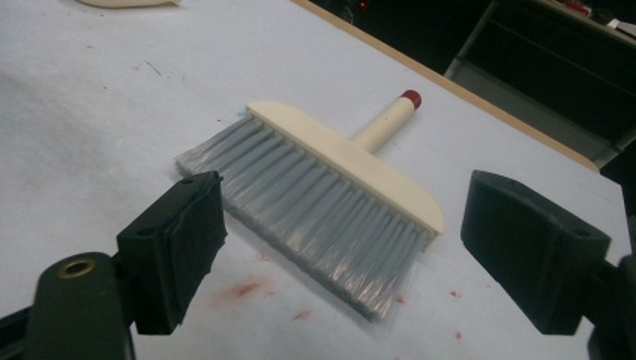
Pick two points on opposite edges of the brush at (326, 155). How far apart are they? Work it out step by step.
Actual size ≈ 15.5 cm
Edges: (258, 102), (434, 239)
Size in the image = √((434 − 258)² + (239 − 102)²) = 223 px
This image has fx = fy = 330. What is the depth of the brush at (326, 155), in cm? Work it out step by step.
Depth = focal length × actual size ÷ size in the image = 330 × 15.5 ÷ 223 = 22.9 cm
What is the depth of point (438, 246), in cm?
22.5
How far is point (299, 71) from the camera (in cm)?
34.3
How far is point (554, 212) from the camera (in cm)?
7.3
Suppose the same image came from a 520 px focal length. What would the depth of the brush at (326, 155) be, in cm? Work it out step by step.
Depth = focal length × actual size ÷ size in the image = 520 × 15.5 ÷ 223 = 36.1 cm
